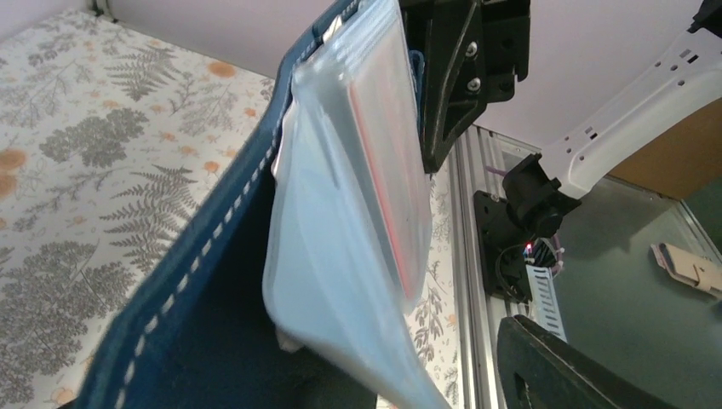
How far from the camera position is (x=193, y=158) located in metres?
0.497

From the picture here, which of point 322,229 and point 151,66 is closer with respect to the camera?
point 322,229

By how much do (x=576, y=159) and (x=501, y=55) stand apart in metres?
0.285

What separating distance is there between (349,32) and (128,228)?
0.404m

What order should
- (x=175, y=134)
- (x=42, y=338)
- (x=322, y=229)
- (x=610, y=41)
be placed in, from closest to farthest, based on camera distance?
1. (x=322, y=229)
2. (x=42, y=338)
3. (x=175, y=134)
4. (x=610, y=41)

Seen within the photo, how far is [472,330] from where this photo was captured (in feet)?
1.513

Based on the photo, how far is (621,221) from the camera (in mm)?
725

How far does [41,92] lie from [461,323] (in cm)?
62.9

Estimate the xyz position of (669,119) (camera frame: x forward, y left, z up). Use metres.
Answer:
(0.370, -0.312, 0.085)

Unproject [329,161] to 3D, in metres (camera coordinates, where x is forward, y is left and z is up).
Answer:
(0.087, 0.008, 0.010)

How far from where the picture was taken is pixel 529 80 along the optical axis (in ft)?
2.317

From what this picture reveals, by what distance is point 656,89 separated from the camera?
365mm

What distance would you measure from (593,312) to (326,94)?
1.973ft

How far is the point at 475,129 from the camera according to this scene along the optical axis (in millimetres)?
777

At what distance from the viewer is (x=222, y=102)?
0.588 meters

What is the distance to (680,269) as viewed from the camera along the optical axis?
644 millimetres

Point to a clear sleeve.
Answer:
(332, 256)

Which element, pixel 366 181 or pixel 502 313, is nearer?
pixel 366 181
